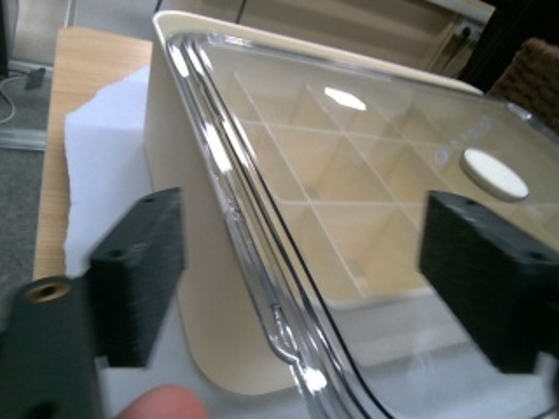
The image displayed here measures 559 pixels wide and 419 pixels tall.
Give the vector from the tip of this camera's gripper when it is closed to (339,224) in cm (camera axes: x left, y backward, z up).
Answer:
(-2.4, -8.0, -0.1)

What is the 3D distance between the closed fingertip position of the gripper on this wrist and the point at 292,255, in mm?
21

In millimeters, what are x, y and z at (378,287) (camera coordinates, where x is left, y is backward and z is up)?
(-55, -214, -44)

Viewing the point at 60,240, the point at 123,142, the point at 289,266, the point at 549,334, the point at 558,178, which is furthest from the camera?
the point at 558,178

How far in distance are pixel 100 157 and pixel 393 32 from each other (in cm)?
174.9

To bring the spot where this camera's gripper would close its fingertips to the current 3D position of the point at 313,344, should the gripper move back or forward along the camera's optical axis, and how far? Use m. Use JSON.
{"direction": "back", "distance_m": 0.032}

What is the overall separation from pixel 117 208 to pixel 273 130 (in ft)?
0.31

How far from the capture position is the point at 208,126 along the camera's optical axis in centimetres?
13.1

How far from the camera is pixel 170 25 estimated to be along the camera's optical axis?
204mm

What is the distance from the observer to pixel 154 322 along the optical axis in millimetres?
77

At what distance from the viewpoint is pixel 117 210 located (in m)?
0.20

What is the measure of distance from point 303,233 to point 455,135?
19.1cm

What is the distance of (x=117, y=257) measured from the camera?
68 mm

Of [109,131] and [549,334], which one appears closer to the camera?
[549,334]

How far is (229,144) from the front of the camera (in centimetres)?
12.3

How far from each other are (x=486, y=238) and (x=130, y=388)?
0.12 metres

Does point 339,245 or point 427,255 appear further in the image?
point 339,245

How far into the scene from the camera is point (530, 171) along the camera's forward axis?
282mm

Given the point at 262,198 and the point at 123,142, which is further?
the point at 123,142

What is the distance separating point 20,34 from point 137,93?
1.63 metres

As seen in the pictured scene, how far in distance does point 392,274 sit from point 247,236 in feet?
0.45

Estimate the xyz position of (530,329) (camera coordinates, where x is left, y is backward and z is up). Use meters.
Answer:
(-0.047, -0.073, -0.023)

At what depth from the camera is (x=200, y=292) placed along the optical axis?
0.14 m

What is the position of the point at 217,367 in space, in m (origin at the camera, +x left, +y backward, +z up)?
(0.023, -0.141, -0.059)

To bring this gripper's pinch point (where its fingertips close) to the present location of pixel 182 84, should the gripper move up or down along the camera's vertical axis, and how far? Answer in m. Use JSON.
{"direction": "up", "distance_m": 0.058}

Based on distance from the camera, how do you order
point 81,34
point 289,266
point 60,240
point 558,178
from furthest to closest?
point 81,34 → point 558,178 → point 60,240 → point 289,266

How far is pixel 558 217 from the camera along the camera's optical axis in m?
0.26
